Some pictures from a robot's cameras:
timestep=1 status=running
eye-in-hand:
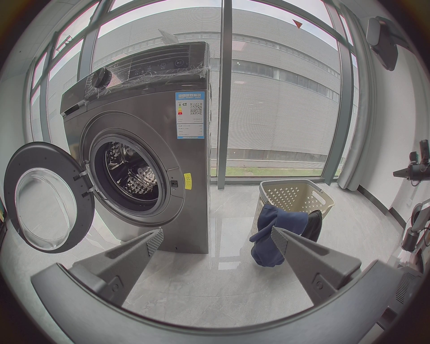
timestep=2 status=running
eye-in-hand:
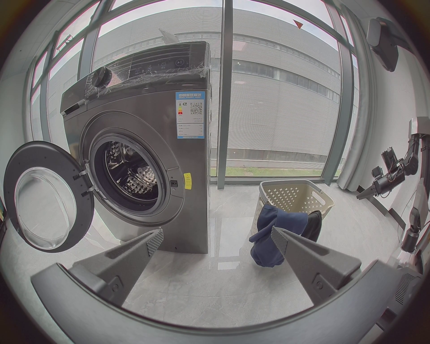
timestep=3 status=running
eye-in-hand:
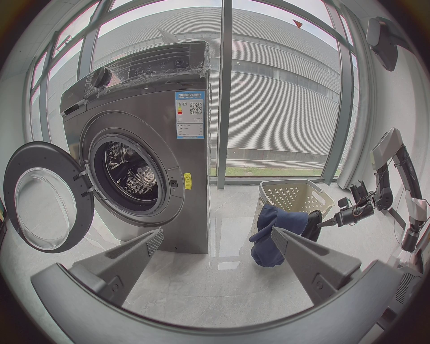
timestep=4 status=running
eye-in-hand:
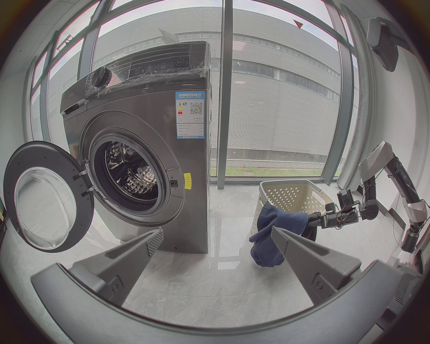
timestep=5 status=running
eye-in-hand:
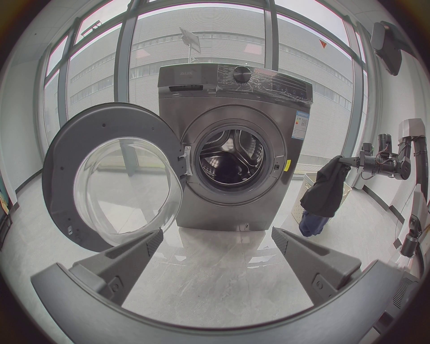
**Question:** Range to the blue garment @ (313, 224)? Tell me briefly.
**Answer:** The depth of the blue garment @ (313, 224) is 54.4 cm.

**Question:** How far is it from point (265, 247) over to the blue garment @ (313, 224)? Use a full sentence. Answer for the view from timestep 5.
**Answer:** As the crow flies, point (265, 247) to the blue garment @ (313, 224) is 34.0 cm.

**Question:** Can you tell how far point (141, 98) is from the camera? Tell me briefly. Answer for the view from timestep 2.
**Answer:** Along the camera's viewing axis, point (141, 98) is 22.3 cm out.

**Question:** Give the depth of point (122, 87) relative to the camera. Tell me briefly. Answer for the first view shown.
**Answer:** The depth of point (122, 87) is 20.0 cm.

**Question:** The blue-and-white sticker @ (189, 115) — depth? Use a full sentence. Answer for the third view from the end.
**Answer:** Looking through the camera, the blue-and-white sticker @ (189, 115) is about 24.9 cm away.

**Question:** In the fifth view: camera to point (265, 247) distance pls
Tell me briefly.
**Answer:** The camera depth at point (265, 247) is 58.6 cm.

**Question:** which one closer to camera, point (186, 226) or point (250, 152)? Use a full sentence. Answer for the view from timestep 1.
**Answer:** Of point (250, 152) and point (186, 226), the one nearer the lens is point (186, 226).

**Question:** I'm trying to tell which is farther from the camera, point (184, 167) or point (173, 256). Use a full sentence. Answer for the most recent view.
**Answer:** Between point (184, 167) and point (173, 256), the one lying at greater depth is point (173, 256).

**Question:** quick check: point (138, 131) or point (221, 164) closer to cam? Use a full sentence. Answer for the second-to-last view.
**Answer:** Point (138, 131) and point (221, 164) differ in depth, and the closer of them is point (138, 131).

